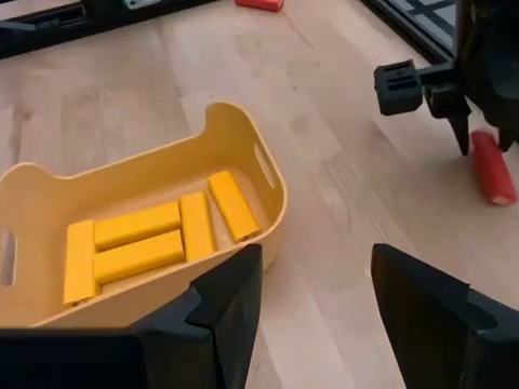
[request] In an image editor, if I drag the gripper horizontally until it overlaps the red block at pixel (500, 193), which direction, left or right, do I drag?
[reply] right
[request] Would a rule saying the gripper must be to the left of the red block at pixel (500, 193), in the camera's view, be satisfied?
[reply] yes
[request] If you covered the half of the photo that does show the part of the yellow tray at pixel (39, 201), which half would stay visible, right or left?
[reply] right
